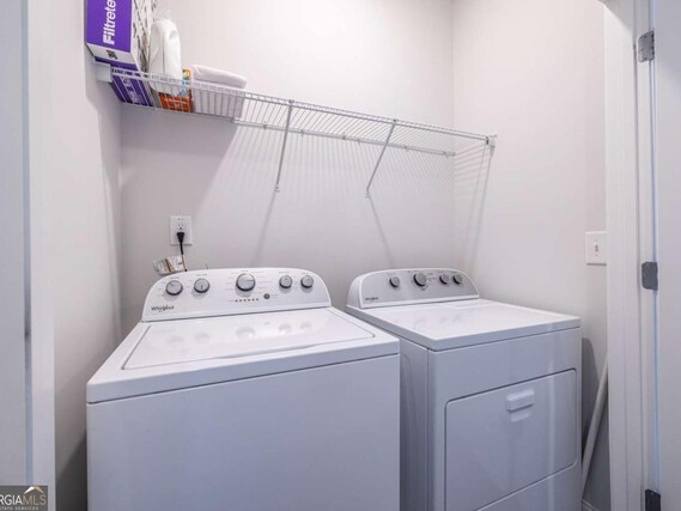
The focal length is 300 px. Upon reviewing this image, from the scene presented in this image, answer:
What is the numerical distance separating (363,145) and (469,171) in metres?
0.71

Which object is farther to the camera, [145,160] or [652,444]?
[145,160]

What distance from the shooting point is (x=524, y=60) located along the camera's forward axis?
1.55 metres

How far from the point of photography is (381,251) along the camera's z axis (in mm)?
1825

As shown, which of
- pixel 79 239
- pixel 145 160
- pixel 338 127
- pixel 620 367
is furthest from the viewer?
pixel 338 127

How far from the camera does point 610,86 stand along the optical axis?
110cm

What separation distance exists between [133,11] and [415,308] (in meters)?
1.57

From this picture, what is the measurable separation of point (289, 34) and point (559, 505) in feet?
8.16

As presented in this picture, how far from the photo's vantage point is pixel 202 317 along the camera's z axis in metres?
1.19

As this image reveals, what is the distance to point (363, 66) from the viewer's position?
1.79 m

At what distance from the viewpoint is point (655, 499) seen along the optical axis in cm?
101

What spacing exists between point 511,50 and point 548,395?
1.74 metres

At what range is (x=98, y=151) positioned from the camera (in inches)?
42.3

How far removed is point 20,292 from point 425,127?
1.61m

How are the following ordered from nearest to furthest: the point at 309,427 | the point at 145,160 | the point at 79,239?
the point at 309,427, the point at 79,239, the point at 145,160

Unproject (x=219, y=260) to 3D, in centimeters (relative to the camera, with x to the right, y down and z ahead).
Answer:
(-59, 2, 151)

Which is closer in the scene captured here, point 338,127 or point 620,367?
point 620,367

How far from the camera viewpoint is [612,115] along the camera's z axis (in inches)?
43.2

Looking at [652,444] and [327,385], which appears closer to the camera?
[327,385]

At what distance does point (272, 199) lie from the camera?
1601mm

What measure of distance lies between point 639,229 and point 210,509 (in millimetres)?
1551

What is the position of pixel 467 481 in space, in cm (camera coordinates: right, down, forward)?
(42, 75, 98)

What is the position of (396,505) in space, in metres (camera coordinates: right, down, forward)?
(0.16, 0.71, 0.85)
